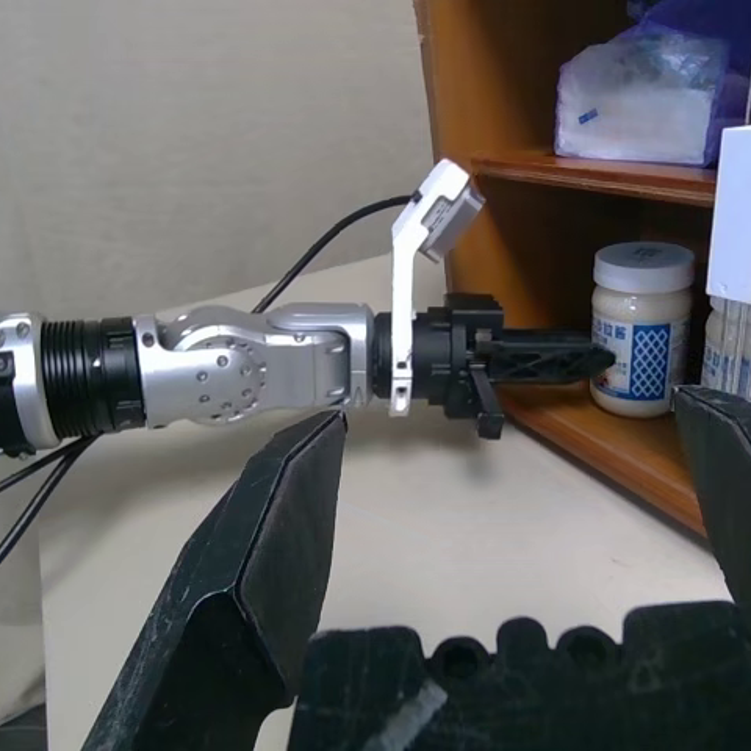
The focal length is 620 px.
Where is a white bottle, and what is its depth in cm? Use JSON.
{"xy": [643, 301], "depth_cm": 31.1}
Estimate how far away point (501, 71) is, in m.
0.357
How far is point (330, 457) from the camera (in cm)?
10.2
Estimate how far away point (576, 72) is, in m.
0.309
